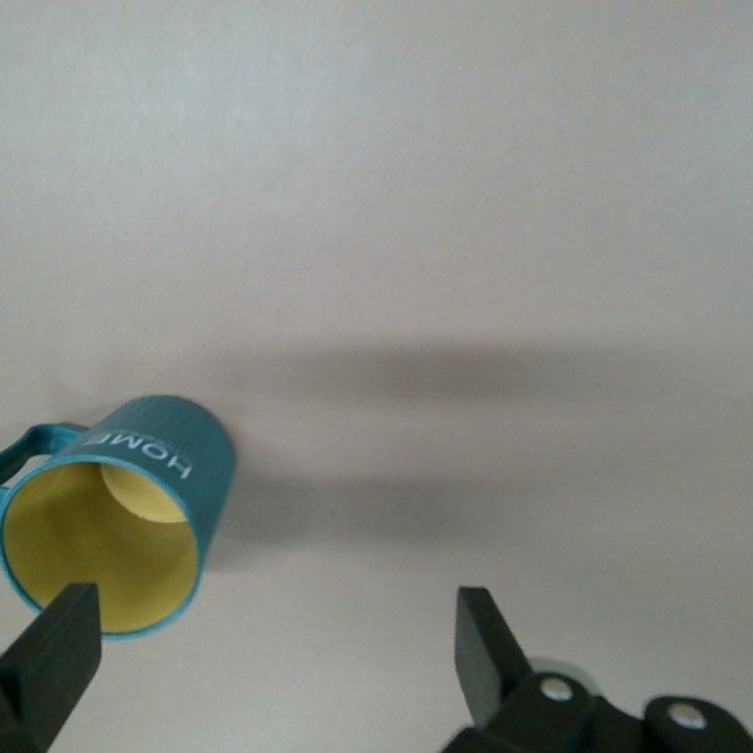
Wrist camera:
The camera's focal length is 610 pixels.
Input: Can you confirm the cup lies to the right of the end effector?
1: No 2: Yes
Output: 1
Input: The cup: still ahead of the fingertips after they advance 20 centimeters in the direction they face?
1: Yes 2: No
Output: 2
